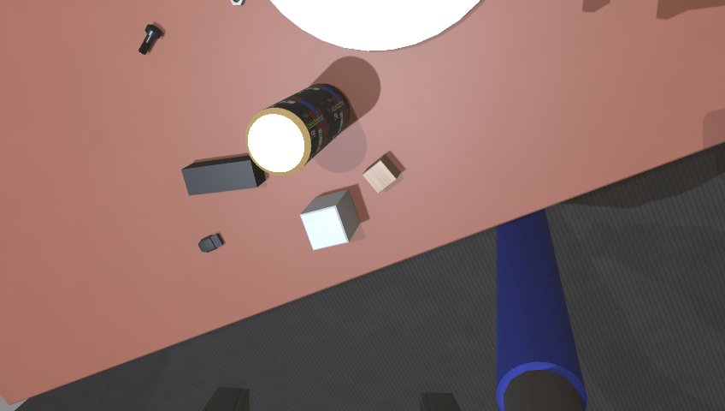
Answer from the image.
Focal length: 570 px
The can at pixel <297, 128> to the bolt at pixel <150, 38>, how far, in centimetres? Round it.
23
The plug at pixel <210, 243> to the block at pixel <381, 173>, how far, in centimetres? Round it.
22
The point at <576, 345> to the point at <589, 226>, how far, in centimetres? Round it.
31
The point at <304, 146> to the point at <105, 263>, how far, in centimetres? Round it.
38
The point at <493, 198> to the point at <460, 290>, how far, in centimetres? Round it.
88
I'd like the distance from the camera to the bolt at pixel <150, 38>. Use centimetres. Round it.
56
